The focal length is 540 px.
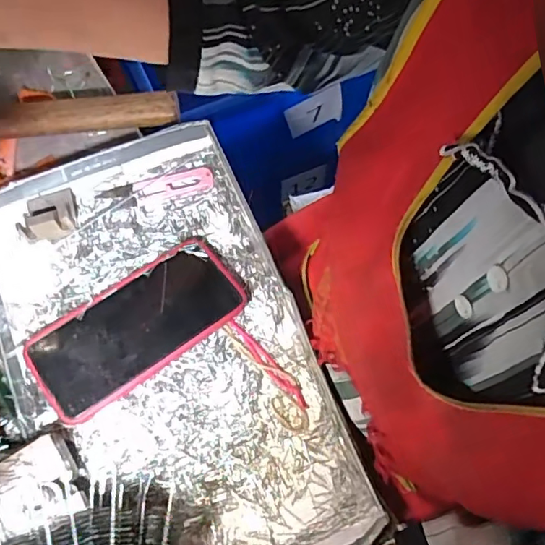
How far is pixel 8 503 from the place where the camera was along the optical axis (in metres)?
0.322

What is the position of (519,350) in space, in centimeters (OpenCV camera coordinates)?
(11.4, 3.6, 24.8)

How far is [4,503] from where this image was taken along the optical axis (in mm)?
322

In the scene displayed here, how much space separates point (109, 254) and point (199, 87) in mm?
158

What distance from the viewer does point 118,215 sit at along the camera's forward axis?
46.2cm

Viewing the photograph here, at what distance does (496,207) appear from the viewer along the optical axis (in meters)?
0.239

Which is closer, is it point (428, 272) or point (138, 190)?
point (428, 272)

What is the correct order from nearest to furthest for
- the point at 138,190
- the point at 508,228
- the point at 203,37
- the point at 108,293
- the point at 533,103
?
1. the point at 533,103
2. the point at 508,228
3. the point at 203,37
4. the point at 108,293
5. the point at 138,190

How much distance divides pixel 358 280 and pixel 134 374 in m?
0.178

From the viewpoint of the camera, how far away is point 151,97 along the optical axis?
46.9cm

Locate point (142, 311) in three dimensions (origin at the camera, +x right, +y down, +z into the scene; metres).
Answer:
(-0.101, 0.030, 0.414)

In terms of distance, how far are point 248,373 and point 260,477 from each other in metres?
0.076

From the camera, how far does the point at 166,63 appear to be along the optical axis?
0.348 meters

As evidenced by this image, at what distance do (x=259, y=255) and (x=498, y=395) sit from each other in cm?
23.3

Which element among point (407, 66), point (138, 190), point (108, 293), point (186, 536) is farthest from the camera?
point (138, 190)

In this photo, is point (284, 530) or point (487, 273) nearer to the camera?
point (487, 273)

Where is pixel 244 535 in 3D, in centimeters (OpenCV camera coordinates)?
(-2.0, 18.6, 37.8)

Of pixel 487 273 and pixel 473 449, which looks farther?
pixel 473 449

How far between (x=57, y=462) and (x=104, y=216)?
0.210 m

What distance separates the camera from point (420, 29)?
26.1 centimetres

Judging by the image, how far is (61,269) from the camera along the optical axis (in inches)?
17.50

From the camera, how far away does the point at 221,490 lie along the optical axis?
1.270 feet

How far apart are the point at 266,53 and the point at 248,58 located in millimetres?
13
